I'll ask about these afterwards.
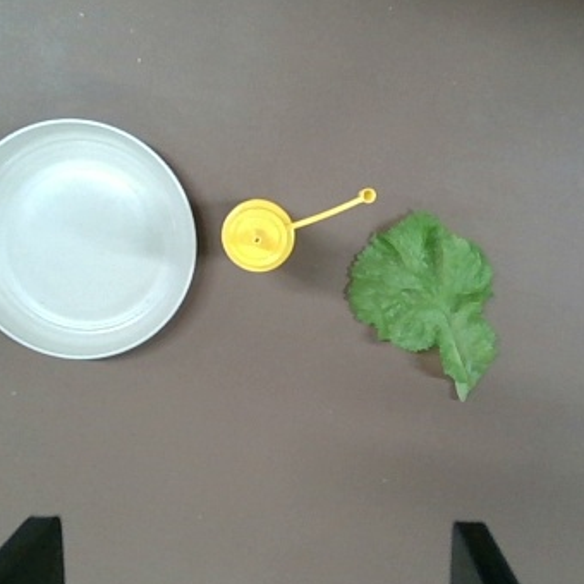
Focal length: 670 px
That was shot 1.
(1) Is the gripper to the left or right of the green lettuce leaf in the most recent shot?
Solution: left
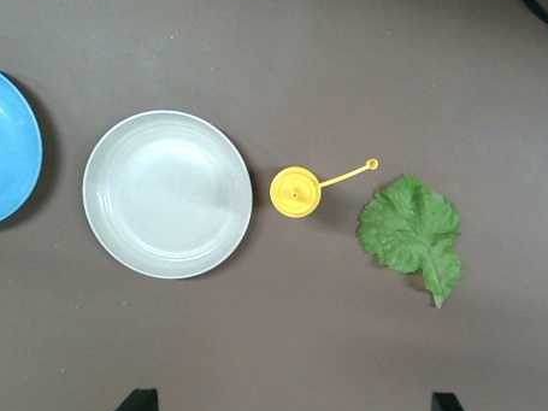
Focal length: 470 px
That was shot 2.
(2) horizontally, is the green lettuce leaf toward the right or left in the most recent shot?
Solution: right
